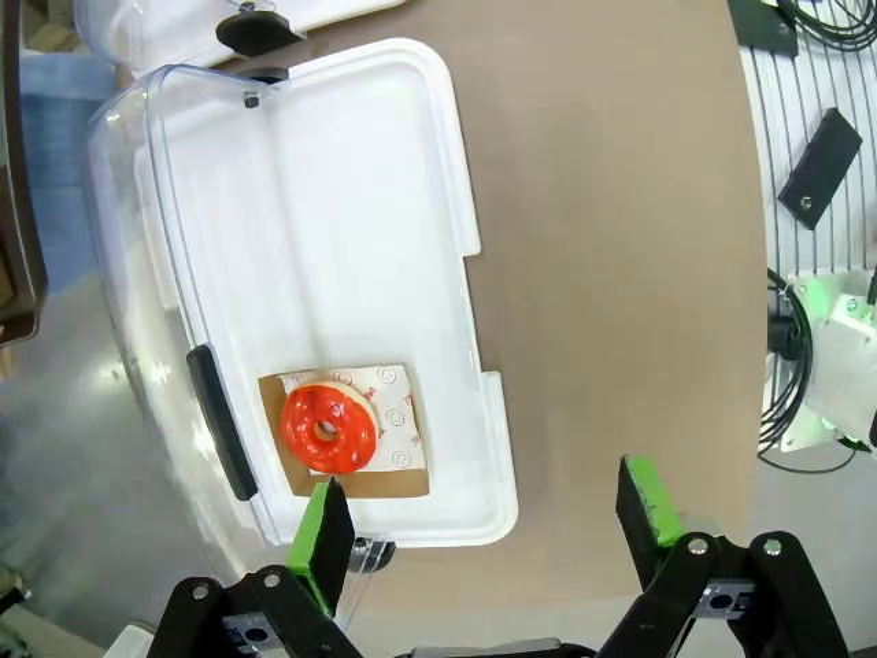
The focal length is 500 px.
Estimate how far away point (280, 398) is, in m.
0.41
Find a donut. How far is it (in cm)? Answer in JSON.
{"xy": [321, 407], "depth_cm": 40.8}
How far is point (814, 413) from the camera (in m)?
0.58
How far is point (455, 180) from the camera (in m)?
0.37
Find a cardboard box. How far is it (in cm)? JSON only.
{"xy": [409, 483], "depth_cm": 43.6}
